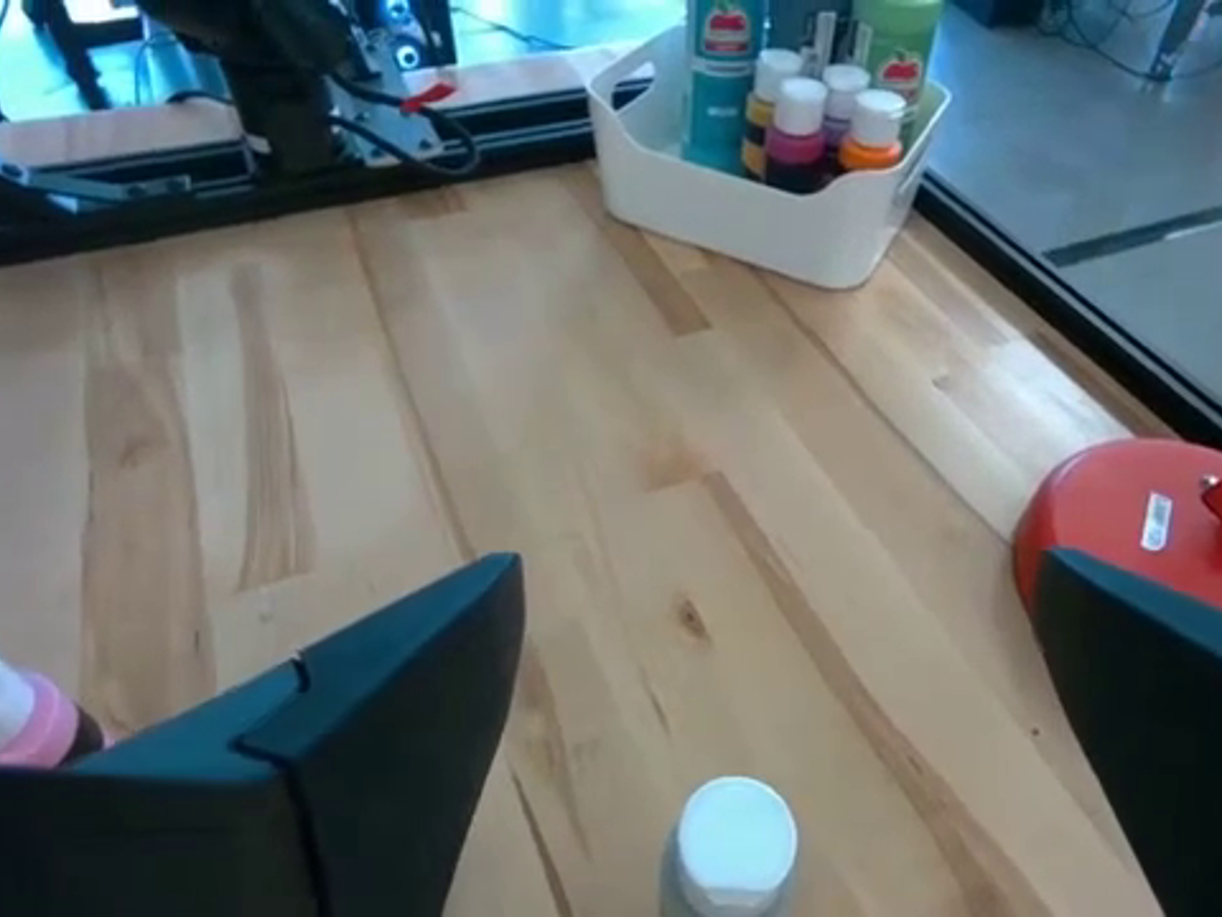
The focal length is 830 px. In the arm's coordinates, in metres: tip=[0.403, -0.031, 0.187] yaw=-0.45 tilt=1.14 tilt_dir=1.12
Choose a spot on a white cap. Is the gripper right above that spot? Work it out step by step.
White cap: at (739, 831)
Going straight down, the gripper lands at: (767, 859)
Error right in the image: about -0.006 m
Error up in the image: about 0.006 m
Image right, in the arm's axes = (cos(yaw), sin(yaw)) = (cos(-0.45), sin(-0.45)) = (0.900, -0.435)
Image up, in the arm's axes = (-sin(yaw), cos(yaw)) = (0.435, 0.900)
Move = error right * image right + error up * image up = -0.006 * (0.900, -0.435) + 0.006 * (0.435, 0.900) = (-0.003, 0.008) m
New position = tip + move = (0.403, -0.031) + (-0.003, 0.008) = (0.400, -0.023) m
Length of the move = sqrt((-0.003)^2 + 0.008^2) = 0.009 m
Lined up (within 0.02 m)? 0.009 < 0.02, so yes
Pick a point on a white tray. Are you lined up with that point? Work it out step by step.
White tray: at (813, 238)
Going straight down, the gripper lands at: (767, 859)
Error right in the image: about 0.040 m
Error up in the image: about 0.352 m
Image right, in the arm's axes = (cos(yaw), sin(yaw)) = (cos(-0.45), sin(-0.45)) = (0.900, -0.435)
Image up, in the arm's axes = (-sin(yaw), cos(yaw)) = (0.435, 0.900)
Move = error right * image right + error up * image up = 0.040 * (0.900, -0.435) + 0.352 * (0.435, 0.900) = (0.189, 0.299) m
New position = tip + move = (0.403, -0.031) + (0.189, 0.299) = (0.592, 0.268) m
Length of the move = sqrt(0.189^2 + 0.299^2) = 0.354 m
Lined up (within 0.02 m)? 0.354 >= 0.02, so no
